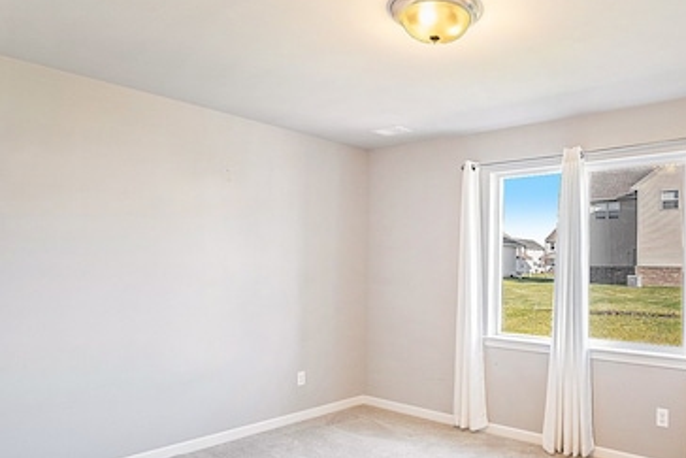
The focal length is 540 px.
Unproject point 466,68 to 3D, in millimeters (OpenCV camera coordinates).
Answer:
(747, -943, 3179)

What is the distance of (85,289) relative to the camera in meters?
3.75

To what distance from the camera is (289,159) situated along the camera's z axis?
4920 mm

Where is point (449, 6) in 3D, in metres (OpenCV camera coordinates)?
(0.48, -0.96, 2.36)

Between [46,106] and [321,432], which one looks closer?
[46,106]

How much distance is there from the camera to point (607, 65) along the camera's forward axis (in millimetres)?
2936

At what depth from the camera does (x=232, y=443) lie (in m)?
4.25

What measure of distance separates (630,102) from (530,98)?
0.71 metres

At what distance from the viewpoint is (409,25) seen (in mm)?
2490

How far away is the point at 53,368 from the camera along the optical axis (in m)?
3.59

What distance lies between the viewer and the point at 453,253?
4718 mm

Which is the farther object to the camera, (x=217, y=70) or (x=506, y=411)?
(x=506, y=411)

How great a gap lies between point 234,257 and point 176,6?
2207mm

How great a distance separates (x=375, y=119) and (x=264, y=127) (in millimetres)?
972

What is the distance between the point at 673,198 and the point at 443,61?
1.97 metres

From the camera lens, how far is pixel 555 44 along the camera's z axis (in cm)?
274

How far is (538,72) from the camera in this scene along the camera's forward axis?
3.14 metres

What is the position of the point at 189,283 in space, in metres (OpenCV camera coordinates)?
(-1.10, 0.42, 4.24)

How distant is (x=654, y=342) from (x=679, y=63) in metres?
1.93

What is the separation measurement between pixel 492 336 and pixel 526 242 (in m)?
0.88

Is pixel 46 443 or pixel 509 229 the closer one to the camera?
pixel 46 443
